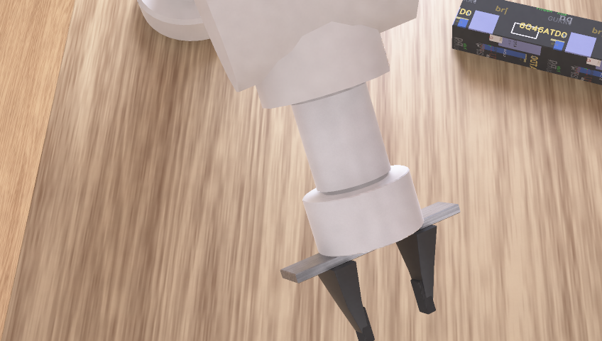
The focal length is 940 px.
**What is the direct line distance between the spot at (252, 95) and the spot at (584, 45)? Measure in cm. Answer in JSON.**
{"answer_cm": 33.0}

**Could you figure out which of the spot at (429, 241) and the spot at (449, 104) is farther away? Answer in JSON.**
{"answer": "spot at (449, 104)"}

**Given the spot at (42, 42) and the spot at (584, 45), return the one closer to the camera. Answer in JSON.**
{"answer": "spot at (584, 45)"}

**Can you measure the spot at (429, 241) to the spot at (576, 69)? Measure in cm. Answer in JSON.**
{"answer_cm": 40.4}

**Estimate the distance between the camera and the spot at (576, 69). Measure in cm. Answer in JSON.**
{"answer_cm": 91.2}

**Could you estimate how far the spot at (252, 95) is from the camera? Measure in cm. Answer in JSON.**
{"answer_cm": 96.6}

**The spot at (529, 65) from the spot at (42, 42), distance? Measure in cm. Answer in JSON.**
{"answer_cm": 155.2}

